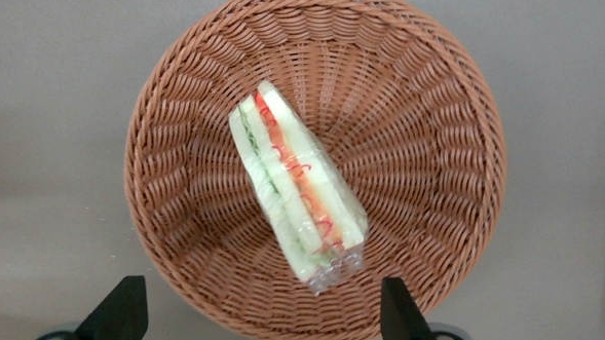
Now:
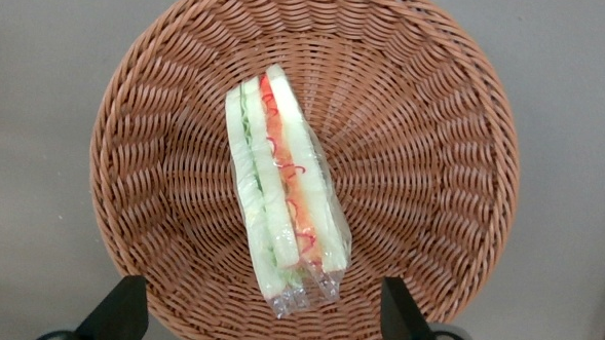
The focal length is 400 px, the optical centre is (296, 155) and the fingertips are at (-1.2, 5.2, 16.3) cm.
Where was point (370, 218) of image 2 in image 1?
[381, 192]
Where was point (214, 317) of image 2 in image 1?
[266, 311]
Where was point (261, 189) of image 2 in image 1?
[277, 192]
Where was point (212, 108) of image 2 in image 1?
[219, 131]
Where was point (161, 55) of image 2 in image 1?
[165, 98]
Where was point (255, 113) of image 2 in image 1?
[257, 127]
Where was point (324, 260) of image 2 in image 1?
[344, 239]
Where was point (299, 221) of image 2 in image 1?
[315, 211]
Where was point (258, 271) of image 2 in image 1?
[291, 261]
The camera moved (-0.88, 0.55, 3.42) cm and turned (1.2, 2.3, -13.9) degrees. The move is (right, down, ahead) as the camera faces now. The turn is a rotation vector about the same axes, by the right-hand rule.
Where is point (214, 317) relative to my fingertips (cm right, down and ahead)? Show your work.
In image 1: (266, 311)
Lens distortion: small
Without the rotation = (266, 311) rotated by (-1.2, -2.3, 13.9) degrees = (211, 308)
Shift in y = 308 - 317 = -9 px, too small to triangulate
Estimated depth ≈ 31.1 cm
Right of the camera ≈ -6.5 cm
Down from the camera ≈ 12.7 cm
Offset = (right, down, depth) - fingertips = (-6.5, 12.7, 31.1) - (-1.2, 5.2, 16.3) = (-5.3, 7.5, 14.8) cm
If I closed now, would that point be between the fingertips? no
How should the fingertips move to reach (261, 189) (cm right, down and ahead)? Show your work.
In image 1: (277, 192)
Lens distortion: small
Without the rotation = (277, 192) rotated by (-1.2, -2.3, 13.9) degrees = (252, 193)
Shift in x = 252 - 261 = -9 px, too small to triangulate
Estimated depth ≈ 23.2 cm
Right of the camera = (x - centre x) × depth / focal length = (261 - 296) × 23.2 / 400 = -2.0 cm
Down from the camera = (y - centre y) × depth / focal length = (189 - 155) × 23.2 / 400 = 2.0 cm
Offset = (right, down, depth) - fingertips = (-2.0, 2.0, 23.2) - (-1.2, 5.2, 16.3) = (-0.8, -3.2, 6.9) cm
If I closed now, would that point be between the fingertips? no
